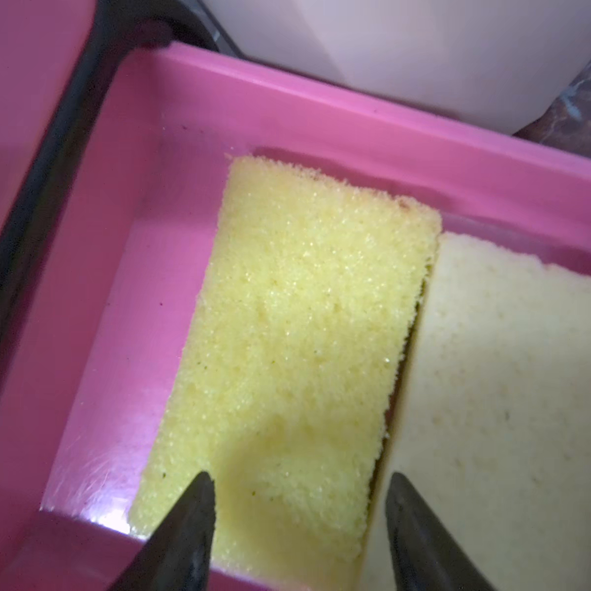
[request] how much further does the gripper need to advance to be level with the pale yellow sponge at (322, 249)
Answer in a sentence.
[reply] In the pointing direction, the distance still to close between the jaws and the pale yellow sponge at (322, 249) is 1.5 inches.
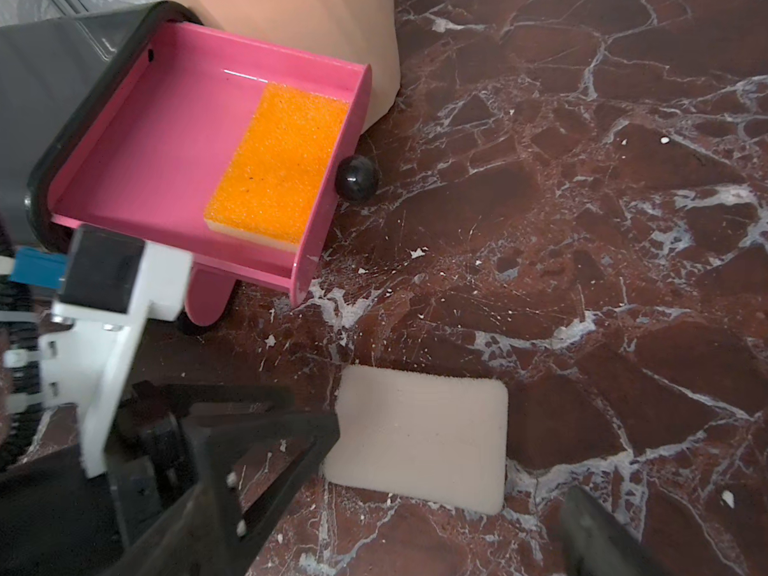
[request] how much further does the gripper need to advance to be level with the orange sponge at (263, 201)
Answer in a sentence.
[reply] In the pointing direction, the distance still to close between the jaws and the orange sponge at (263, 201) is 7.9 inches.
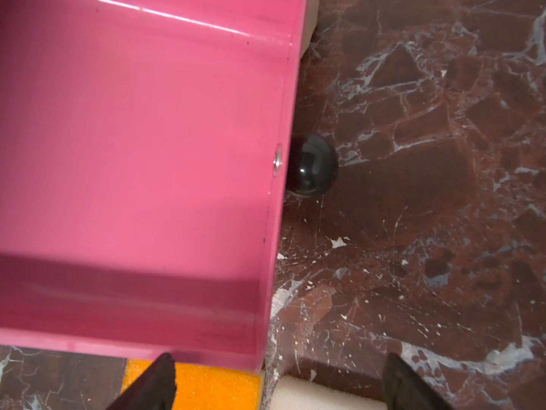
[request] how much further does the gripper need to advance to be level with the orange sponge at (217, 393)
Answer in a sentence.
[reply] In the pointing direction, the distance still to close between the jaws and the orange sponge at (217, 393) is 2.1 inches.
